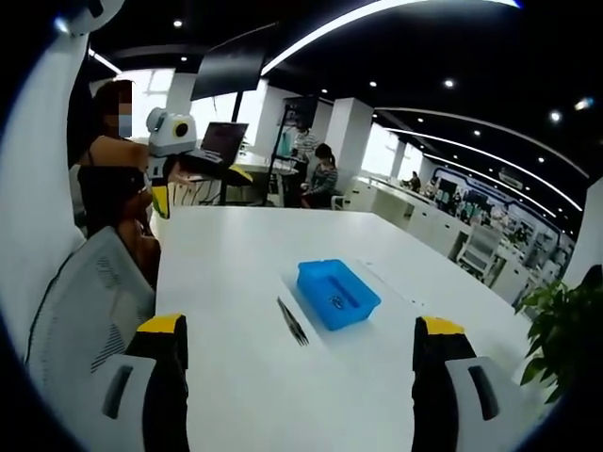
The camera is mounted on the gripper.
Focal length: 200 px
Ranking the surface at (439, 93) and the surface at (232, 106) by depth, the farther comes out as the surface at (232, 106).
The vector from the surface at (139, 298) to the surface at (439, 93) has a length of 157 inches.
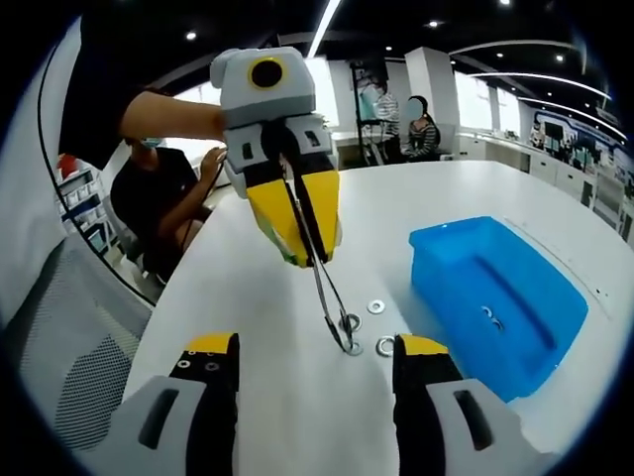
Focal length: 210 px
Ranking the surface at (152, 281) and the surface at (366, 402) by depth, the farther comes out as the surface at (152, 281).
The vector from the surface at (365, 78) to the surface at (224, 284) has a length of 75 inches.
